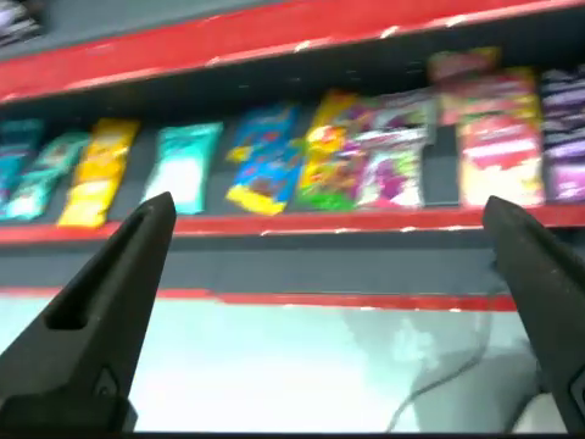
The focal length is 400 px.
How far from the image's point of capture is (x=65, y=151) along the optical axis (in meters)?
0.939

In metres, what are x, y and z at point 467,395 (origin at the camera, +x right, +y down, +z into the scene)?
(0.425, 0.428, 0.944)

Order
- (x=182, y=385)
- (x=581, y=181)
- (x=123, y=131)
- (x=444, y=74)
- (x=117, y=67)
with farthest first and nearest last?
(x=182, y=385) > (x=123, y=131) > (x=444, y=74) > (x=581, y=181) > (x=117, y=67)

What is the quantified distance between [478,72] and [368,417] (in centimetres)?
83.1

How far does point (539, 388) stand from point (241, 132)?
2.883ft

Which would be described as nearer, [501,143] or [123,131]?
[501,143]

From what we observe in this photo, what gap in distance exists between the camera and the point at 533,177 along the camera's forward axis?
597 millimetres

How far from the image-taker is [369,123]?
718mm

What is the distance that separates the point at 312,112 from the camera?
78.6 centimetres

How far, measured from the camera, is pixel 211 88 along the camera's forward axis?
836mm

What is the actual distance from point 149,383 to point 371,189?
97.9 centimetres

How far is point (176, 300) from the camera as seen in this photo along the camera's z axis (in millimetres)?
1282

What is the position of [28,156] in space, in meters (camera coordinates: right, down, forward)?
(-0.641, -0.152, 0.981)

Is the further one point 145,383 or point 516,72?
point 145,383

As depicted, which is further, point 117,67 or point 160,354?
point 160,354

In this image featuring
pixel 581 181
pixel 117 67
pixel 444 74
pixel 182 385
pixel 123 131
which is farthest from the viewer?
pixel 182 385

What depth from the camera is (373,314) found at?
42.24 inches

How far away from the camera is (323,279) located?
101.4 centimetres

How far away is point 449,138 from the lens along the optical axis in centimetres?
68.0

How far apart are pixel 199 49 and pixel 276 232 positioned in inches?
16.05

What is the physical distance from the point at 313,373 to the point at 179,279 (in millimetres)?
461

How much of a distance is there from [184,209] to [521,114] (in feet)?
1.977

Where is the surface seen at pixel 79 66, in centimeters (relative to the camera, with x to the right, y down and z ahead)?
(-21.8, -15.7, 41.5)
